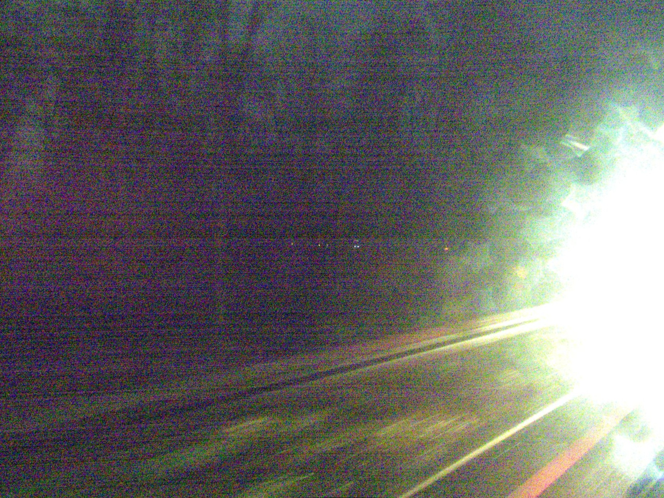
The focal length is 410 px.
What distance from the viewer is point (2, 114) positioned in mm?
4671

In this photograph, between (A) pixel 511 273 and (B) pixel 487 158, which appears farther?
(B) pixel 487 158

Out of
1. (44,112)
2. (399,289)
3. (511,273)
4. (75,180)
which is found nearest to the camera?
(44,112)

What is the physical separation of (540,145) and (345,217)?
2297 cm

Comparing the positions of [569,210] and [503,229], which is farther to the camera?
[569,210]

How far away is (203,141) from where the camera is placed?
22.3ft

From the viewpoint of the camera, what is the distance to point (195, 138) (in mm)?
5816

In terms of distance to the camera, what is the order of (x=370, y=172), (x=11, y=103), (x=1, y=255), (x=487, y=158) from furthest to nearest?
(x=370, y=172) → (x=487, y=158) → (x=1, y=255) → (x=11, y=103)

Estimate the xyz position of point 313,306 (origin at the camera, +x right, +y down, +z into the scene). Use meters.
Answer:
(-0.40, 1.21, 9.08)

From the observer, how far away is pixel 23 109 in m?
4.51

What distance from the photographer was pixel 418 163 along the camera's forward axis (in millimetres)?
31549

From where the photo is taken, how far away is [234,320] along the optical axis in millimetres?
22790

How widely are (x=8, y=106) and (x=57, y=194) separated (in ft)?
3.51

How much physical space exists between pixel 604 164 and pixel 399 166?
14360 millimetres

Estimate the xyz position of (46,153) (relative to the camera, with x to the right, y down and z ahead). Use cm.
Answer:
(-317, -102, 466)

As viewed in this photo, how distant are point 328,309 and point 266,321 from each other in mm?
12316

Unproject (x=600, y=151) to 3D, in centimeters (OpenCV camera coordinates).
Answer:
(1595, -556, 2391)

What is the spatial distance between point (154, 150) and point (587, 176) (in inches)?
1037

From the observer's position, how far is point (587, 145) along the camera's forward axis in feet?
81.2

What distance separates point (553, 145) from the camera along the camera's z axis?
26926 millimetres

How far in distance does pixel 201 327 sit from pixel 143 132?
23.4 metres

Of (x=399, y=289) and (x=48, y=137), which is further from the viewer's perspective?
(x=399, y=289)

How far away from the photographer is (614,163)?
24317 mm
